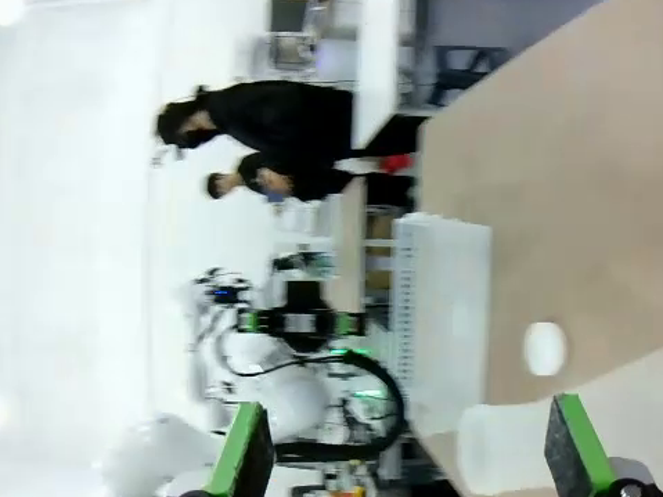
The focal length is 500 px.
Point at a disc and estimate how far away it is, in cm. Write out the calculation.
Position in the image: (544, 345)
Edges: (545, 323), (545, 375)
Apparent span = 375 - 323 = 52 px
True span: about 5.2 cm
Depth = focal length * true span / apparent span = 500 * 5.2 / 52 = 50.0 cm
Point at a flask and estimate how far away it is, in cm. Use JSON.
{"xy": [609, 414], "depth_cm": 24.3}
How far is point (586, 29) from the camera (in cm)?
41.6
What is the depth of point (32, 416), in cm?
405.2
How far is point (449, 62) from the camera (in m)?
2.299
